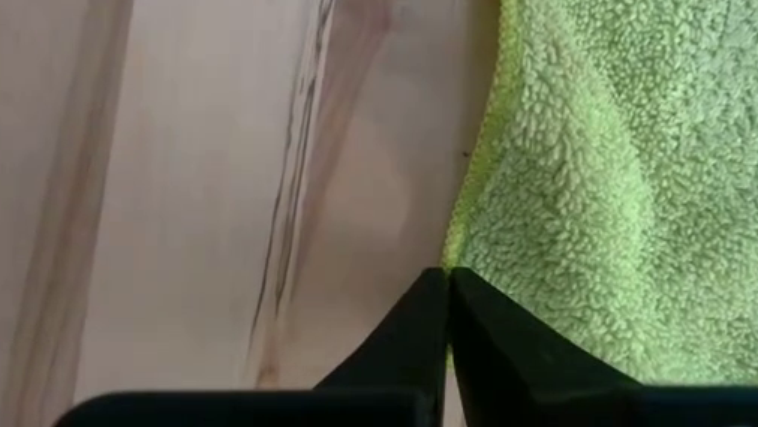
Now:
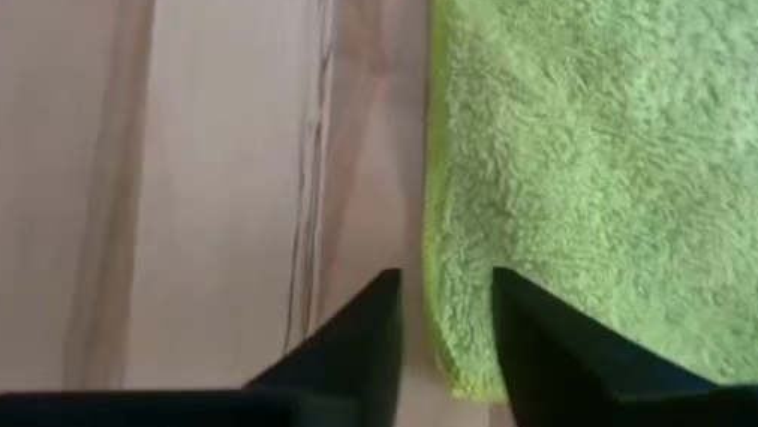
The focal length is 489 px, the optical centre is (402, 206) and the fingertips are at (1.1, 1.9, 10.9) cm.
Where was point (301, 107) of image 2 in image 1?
[296, 58]
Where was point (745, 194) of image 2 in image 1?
out of view
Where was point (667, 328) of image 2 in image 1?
[685, 358]
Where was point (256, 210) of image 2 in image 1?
[235, 169]
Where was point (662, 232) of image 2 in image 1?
[687, 256]
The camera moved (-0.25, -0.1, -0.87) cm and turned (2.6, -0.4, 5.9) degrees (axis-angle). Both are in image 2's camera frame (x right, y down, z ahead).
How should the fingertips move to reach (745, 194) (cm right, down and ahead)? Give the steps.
In image 1: out of view, so can't triangulate
Depth by eye ≈ 13.0 cm
Right of the camera = (x − centre x) × depth ÷ focal length = (745 − 402) × 13.0 ÷ 489 = 9.1 cm
Down from the camera = (y − centre y) × depth ÷ focal length = (194 − 206) × 13.0 ÷ 489 = -0.3 cm
From the fingertips = (right, down, depth) − fingertips = (9.1, -0.3, 13.0) − (1.1, 1.9, 10.9) = (8.0, -2.2, 2.1) cm
Would closing now pinch that exact spot? no
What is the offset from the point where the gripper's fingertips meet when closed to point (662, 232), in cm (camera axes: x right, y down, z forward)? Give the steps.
In image 1: (687, 256)
Lens distortion: too large to triangulate
Depth by eye ≈ 12.7 cm
Right of the camera = (x − centre x) × depth ÷ focal length = (662 − 402) × 12.7 ÷ 489 = 6.8 cm
Down from the camera = (y − centre y) × depth ÷ focal length = (232 − 206) × 12.7 ÷ 489 = 0.7 cm
From the fingertips = (right, down, depth) − fingertips = (6.8, 0.7, 12.7) − (1.1, 1.9, 10.9) = (5.7, -1.2, 1.8) cm
Would closing now pinch that exact spot? no
